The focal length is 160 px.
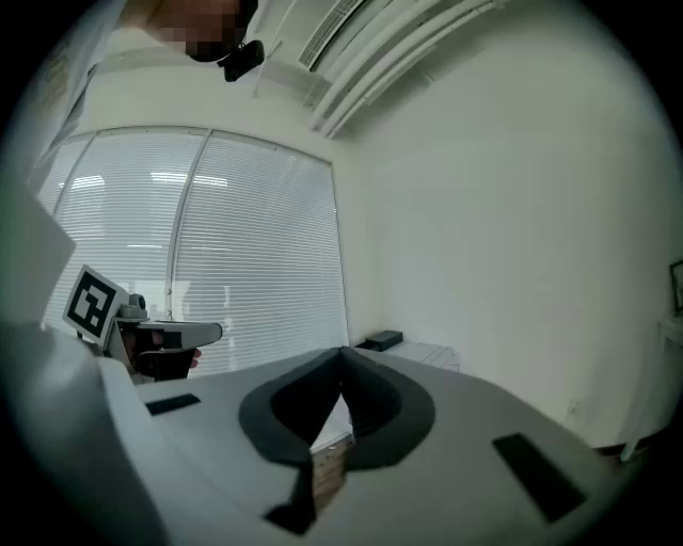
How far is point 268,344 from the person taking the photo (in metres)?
0.836

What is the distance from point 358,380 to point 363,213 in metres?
1.452

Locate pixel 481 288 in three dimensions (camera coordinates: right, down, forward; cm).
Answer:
(71.2, 8.9, 67.1)

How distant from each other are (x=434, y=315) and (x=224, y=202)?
1.459m

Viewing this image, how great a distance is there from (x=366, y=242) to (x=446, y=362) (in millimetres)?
1031

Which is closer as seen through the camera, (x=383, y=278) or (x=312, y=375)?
(x=312, y=375)

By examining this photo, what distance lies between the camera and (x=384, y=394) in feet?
0.213

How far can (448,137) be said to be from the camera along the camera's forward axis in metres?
0.747

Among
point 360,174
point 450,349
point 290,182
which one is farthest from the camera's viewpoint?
point 360,174

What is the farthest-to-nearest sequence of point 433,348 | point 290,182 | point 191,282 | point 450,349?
point 290,182, point 433,348, point 450,349, point 191,282

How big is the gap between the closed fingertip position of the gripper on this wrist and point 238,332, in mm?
910

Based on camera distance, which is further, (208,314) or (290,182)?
(290,182)

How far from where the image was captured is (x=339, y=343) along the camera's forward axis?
108.3 cm

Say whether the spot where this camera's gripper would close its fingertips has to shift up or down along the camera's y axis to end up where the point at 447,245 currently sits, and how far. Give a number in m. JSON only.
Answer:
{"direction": "up", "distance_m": 0.199}

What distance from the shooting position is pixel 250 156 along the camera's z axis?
94.1 cm

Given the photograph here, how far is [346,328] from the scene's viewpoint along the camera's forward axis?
1117mm

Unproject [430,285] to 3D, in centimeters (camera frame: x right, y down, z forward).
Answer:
(54.1, 8.8, 91.5)

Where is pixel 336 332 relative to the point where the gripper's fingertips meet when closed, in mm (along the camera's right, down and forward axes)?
(-32, 377, 982)

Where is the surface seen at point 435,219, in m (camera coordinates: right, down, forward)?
(0.574, -0.319, 0.884)

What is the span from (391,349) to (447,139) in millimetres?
1422

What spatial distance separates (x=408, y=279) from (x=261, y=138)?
156.0 centimetres

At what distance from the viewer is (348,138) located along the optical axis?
155.1 centimetres

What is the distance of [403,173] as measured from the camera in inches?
41.70

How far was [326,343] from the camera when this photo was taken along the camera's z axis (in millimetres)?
1029

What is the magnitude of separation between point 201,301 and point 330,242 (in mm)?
912

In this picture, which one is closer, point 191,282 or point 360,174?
point 191,282

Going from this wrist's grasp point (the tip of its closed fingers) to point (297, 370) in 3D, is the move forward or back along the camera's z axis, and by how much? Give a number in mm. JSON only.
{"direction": "back", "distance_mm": 32}
